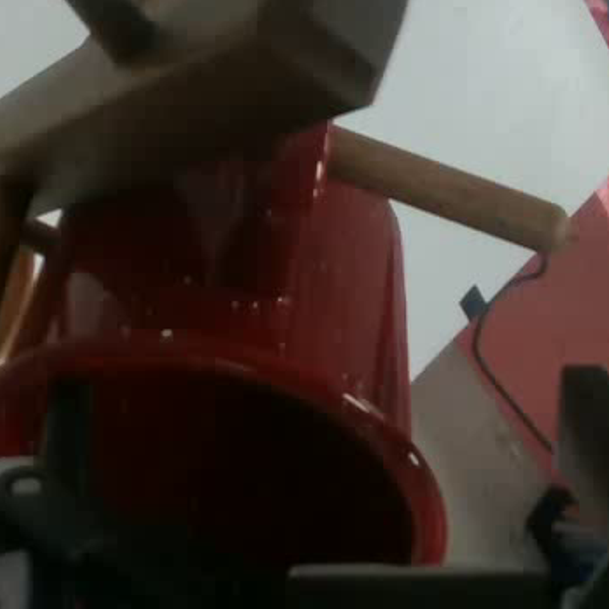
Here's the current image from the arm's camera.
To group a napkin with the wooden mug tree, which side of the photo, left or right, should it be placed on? left
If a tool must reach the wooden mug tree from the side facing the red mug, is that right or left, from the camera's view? right
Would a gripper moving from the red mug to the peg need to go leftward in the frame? no
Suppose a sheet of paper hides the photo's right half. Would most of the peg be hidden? yes
